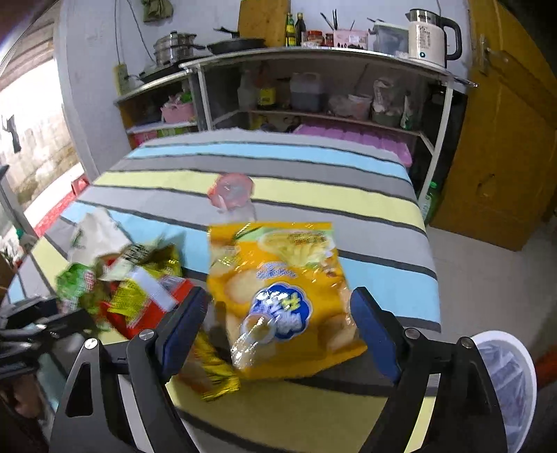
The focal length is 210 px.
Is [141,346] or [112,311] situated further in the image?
[112,311]

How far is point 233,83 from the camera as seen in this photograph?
0.94 m

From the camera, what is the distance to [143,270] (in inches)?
4.36

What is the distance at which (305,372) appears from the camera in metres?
0.10

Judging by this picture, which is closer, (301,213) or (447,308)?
(301,213)

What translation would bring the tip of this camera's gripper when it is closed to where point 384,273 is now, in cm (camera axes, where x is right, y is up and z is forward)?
(8.5, 0.6, 2.5)

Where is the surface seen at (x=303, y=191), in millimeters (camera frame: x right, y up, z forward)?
(30, 48, 235)

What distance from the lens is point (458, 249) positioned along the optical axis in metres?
0.76

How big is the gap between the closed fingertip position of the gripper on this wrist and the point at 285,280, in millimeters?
14

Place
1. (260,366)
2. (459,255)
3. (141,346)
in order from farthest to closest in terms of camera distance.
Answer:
(459,255) → (260,366) → (141,346)

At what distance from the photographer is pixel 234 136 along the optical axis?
369 mm

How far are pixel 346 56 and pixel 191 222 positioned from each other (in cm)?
76.1

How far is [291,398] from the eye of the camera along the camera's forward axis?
97mm

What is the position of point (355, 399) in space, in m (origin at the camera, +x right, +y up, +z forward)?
(0.046, -0.097, 0.092)

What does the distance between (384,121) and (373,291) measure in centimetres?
97.5

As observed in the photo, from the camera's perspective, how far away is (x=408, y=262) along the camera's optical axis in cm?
15.8

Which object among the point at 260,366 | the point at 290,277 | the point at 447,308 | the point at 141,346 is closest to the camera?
the point at 141,346

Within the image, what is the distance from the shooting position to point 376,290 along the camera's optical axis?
0.14 m

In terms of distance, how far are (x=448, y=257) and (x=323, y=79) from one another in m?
1.07

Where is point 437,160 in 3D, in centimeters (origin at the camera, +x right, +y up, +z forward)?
(60.1, 27.9, 60.4)

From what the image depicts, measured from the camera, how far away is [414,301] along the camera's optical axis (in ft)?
0.44

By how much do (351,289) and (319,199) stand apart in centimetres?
10.8

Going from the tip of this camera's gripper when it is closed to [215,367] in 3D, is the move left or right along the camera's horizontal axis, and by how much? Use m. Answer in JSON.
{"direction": "left", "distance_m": 0.032}

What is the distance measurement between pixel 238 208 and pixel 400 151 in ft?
2.78

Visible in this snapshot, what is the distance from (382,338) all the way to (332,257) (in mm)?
77

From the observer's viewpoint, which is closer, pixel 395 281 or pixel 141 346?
pixel 141 346

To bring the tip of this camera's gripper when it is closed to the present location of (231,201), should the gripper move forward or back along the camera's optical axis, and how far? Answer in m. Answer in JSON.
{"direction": "forward", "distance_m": 0.065}
